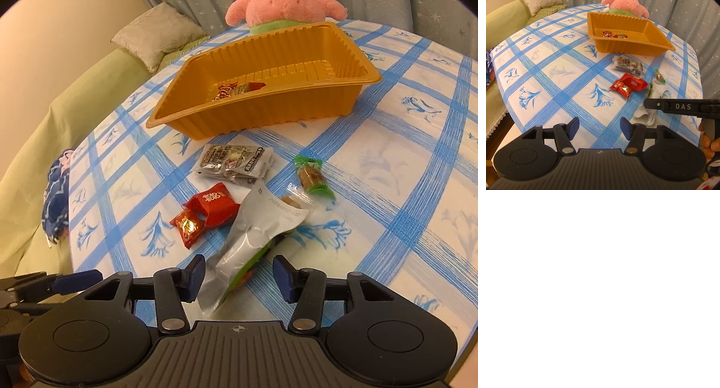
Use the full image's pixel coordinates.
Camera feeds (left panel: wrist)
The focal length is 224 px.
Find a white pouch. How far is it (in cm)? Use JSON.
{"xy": [254, 235], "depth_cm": 16.4}
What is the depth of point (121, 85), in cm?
107.6
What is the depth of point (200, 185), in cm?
25.1
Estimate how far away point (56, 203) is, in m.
0.792
